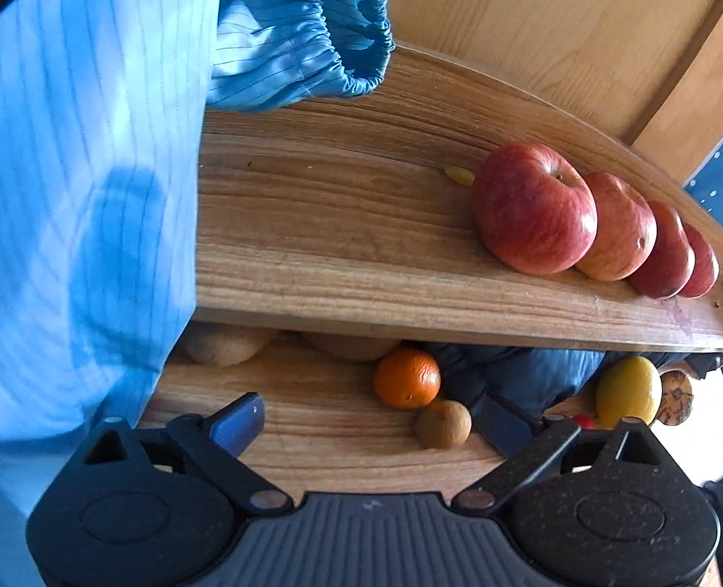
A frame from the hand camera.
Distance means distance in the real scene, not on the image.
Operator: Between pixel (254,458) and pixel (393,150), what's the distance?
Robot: 6.7 inches.
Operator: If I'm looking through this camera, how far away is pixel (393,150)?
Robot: 7.1 inches.
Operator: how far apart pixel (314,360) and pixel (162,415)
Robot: 3.3 inches.
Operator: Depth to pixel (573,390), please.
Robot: 7.0 inches.
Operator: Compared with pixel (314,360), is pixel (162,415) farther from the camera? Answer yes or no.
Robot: No.
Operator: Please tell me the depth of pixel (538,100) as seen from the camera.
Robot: 6.0 inches.
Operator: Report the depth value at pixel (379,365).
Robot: 6.8 inches.
